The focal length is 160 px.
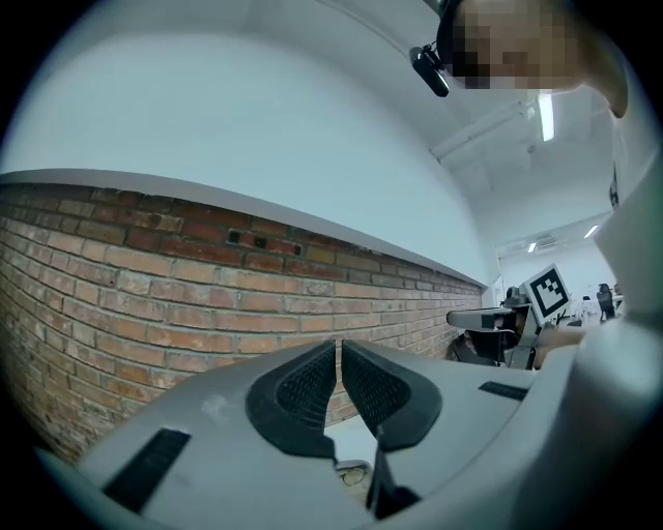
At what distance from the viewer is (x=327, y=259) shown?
1.790 ft

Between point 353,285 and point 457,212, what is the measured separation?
1.466 meters

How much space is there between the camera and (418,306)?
0.790 m

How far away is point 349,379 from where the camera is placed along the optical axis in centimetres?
9.1

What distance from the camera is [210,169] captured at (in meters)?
0.261

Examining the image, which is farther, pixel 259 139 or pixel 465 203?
pixel 465 203

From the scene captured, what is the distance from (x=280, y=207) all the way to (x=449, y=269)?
1.038 metres

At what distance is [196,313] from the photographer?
30.7cm

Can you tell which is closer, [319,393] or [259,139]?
[319,393]

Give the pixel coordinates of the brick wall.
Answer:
[155,278]

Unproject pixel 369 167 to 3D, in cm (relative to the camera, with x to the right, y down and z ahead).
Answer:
(14.8, -39.7, 57.1)

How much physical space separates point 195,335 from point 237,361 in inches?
4.99

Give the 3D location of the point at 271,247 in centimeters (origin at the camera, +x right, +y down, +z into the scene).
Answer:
(-18.3, -4.8, 44.8)

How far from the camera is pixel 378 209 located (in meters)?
0.536

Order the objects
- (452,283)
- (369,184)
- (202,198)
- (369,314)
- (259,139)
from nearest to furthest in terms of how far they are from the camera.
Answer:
(202,198)
(259,139)
(369,184)
(369,314)
(452,283)

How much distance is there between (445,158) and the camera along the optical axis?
52.94 inches

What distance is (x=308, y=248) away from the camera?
512 millimetres

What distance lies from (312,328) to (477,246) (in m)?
2.259
